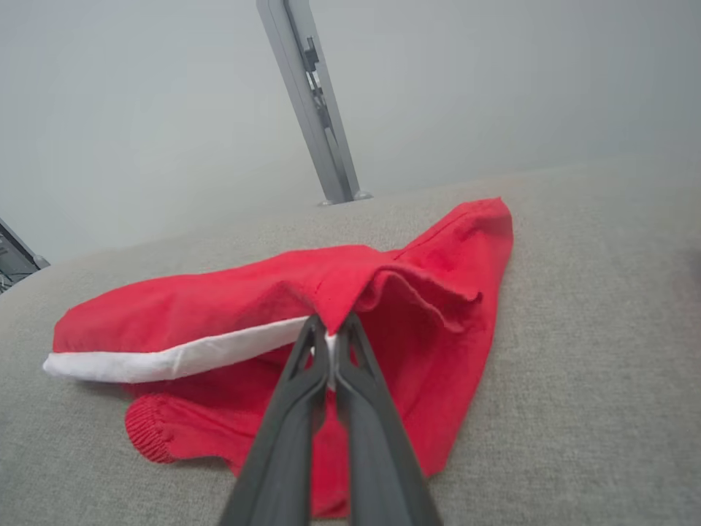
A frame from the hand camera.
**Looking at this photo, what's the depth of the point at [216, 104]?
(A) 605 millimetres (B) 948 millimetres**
A

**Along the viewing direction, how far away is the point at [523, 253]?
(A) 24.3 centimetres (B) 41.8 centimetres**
A

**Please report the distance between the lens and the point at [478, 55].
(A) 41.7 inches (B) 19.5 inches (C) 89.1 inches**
B

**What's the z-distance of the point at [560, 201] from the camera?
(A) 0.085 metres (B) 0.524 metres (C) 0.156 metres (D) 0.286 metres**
D

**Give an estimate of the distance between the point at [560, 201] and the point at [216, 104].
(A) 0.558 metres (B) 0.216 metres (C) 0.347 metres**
A

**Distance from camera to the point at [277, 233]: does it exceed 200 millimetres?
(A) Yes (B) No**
A

